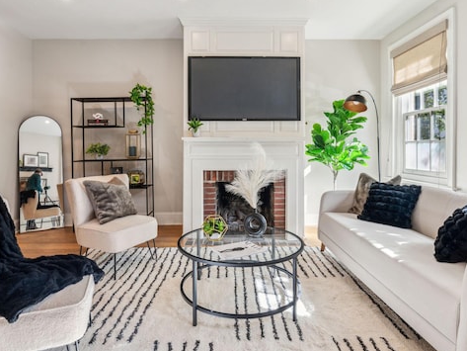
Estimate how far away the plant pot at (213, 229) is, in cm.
225.6
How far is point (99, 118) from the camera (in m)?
3.98
